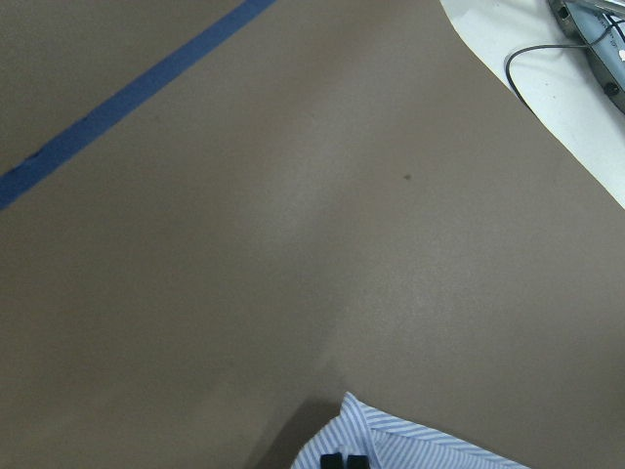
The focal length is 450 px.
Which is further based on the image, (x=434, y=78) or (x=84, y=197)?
(x=434, y=78)

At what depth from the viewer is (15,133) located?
174 millimetres

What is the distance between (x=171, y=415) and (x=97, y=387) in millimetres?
28

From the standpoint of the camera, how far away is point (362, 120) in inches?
9.70

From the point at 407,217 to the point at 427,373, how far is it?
3.12 inches

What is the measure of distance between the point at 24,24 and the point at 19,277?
4.21 inches

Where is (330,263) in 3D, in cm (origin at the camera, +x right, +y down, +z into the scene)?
(0.8, 1.2, 21.4)

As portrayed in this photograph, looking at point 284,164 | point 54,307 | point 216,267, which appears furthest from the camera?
point 284,164

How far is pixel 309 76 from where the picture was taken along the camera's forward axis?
240mm

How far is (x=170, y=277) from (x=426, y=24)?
226 mm

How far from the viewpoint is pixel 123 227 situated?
18.1 centimetres

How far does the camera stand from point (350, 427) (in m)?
0.185

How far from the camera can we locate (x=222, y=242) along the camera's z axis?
0.195m

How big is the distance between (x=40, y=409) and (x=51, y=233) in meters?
0.063

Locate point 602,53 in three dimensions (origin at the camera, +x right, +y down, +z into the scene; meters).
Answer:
(0.336, -0.214, 0.525)

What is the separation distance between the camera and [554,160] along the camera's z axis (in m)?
0.304

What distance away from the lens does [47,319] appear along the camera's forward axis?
0.161 meters

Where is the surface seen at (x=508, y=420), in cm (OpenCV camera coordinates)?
(9.9, 9.3, 23.0)

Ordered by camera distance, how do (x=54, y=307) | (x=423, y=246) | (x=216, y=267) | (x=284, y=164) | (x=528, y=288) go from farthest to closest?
(x=528, y=288), (x=423, y=246), (x=284, y=164), (x=216, y=267), (x=54, y=307)

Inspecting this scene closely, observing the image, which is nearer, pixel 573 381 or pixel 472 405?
pixel 472 405

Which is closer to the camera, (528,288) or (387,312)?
(387,312)

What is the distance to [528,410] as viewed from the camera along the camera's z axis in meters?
0.237

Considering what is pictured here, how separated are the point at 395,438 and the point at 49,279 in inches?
6.10
